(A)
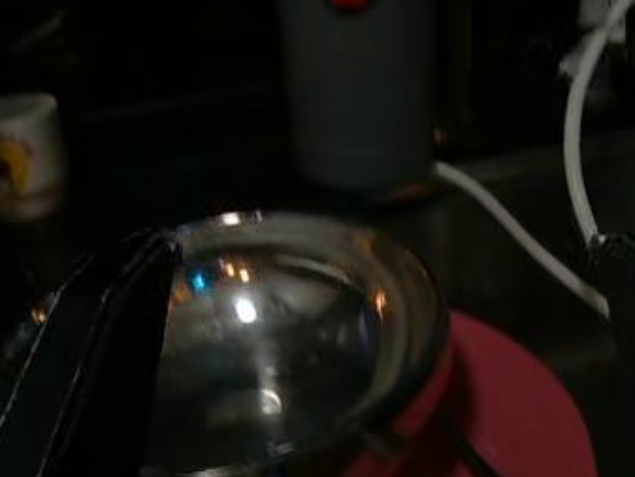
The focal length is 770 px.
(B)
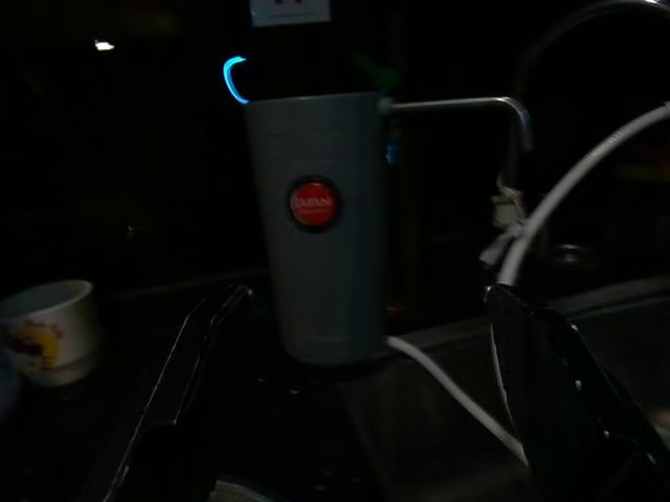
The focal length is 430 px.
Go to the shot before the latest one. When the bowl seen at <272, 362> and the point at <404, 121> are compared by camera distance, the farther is the point at <404, 121>.
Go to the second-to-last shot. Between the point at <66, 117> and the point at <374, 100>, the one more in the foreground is the point at <374, 100>.
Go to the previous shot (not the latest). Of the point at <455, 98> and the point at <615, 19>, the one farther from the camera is the point at <455, 98>.
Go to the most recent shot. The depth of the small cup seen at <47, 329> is 377 millimetres.
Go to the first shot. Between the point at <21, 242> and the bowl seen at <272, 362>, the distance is 308 millimetres.
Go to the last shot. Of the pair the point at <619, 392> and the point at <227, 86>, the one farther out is the point at <227, 86>.
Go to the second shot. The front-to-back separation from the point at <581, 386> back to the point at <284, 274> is 316 millimetres.
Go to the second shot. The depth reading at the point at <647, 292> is 534 millimetres.
